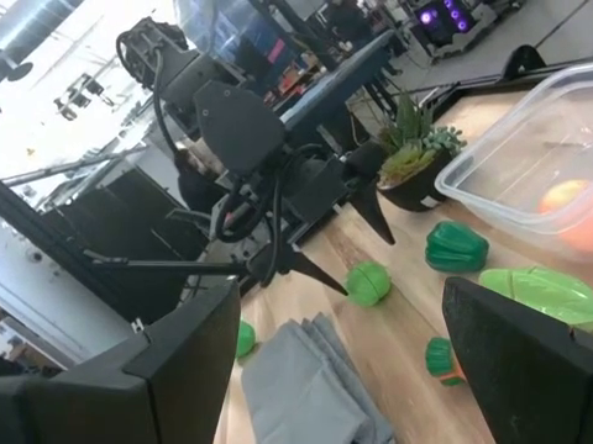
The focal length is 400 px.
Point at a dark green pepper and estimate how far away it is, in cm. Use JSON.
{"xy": [457, 248], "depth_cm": 35.5}
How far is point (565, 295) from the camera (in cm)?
24.5
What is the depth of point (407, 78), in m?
5.037
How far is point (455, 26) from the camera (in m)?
4.376
